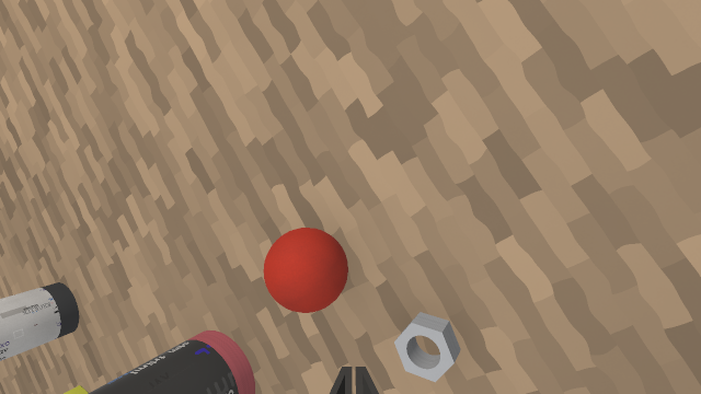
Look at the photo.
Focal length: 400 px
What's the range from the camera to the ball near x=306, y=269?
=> 0.182 m
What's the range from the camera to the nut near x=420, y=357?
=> 0.197 m
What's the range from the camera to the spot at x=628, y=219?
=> 0.154 m
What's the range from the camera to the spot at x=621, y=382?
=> 0.163 m
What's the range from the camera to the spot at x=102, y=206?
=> 0.316 m
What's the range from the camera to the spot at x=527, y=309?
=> 0.176 m
